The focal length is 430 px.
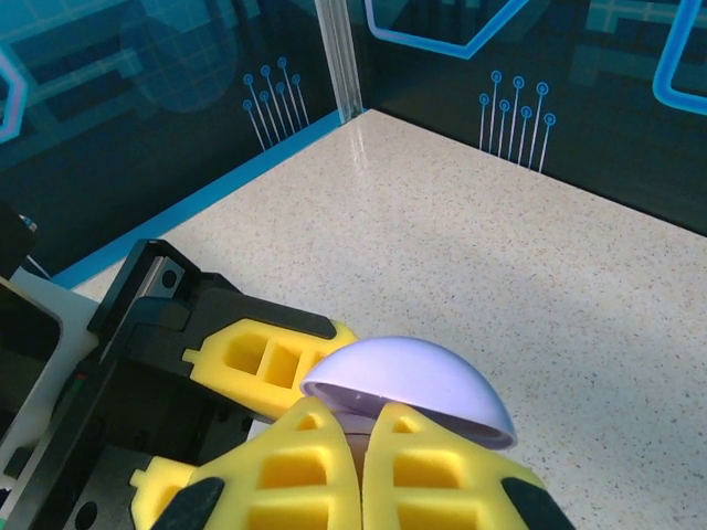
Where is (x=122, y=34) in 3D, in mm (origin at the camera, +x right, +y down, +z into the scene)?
(-329, -332, 604)

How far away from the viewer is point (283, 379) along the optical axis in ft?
0.365

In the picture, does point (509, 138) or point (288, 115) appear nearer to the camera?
point (509, 138)

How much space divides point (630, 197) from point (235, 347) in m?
0.618

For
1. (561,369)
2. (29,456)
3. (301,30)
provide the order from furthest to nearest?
(301,30) → (561,369) → (29,456)

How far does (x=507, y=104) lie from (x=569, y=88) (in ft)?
0.323

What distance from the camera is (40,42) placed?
0.551 metres

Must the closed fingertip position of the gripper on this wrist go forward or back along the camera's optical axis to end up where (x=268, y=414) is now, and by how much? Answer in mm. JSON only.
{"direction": "forward", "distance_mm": 20}

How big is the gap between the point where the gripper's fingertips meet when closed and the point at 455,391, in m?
0.022

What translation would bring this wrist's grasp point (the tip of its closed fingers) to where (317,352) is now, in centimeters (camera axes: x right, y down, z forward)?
(-1.1, -1.3, 1.8)

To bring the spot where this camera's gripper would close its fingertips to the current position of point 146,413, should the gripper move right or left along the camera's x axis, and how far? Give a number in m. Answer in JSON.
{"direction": "left", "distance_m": 0.061}

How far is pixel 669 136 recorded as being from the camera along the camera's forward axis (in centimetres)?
49.3

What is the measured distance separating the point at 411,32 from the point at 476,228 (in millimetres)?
349

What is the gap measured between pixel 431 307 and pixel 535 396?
0.496ft

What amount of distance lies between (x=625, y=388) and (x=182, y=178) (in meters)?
0.723

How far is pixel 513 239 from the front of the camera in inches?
22.50

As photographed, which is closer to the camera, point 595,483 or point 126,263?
point 126,263

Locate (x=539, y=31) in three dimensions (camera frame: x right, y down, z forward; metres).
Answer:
(0.233, -0.300, 0.539)

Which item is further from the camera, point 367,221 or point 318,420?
point 367,221

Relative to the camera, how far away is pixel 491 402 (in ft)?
0.287

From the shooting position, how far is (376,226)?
2.075 ft

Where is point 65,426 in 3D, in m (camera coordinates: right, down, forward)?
(-0.072, 0.039, 0.107)

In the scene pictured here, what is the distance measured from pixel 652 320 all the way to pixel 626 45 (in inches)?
12.01

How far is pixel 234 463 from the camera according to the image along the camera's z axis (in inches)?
2.65

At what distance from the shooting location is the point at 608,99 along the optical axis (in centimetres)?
52.3

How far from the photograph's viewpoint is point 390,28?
0.726m

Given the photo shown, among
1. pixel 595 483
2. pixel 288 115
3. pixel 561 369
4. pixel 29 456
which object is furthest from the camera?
pixel 288 115
